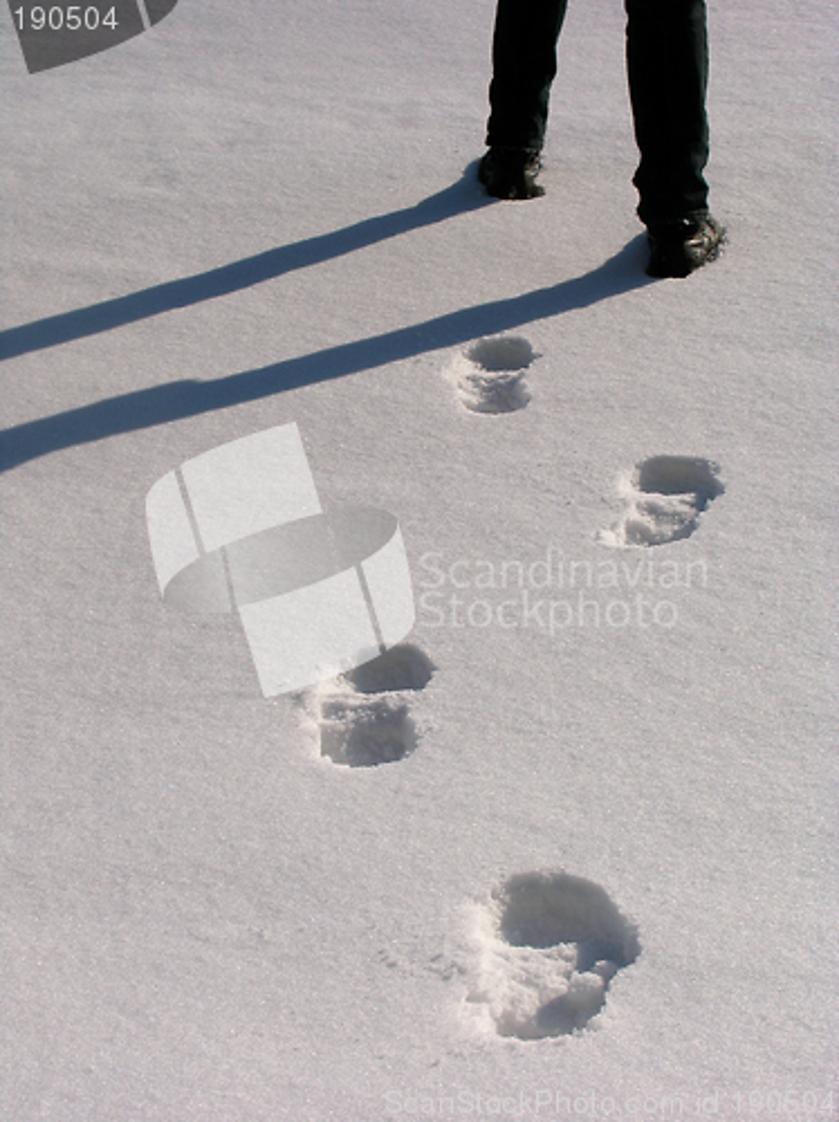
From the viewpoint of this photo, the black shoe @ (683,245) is 9 feet away.
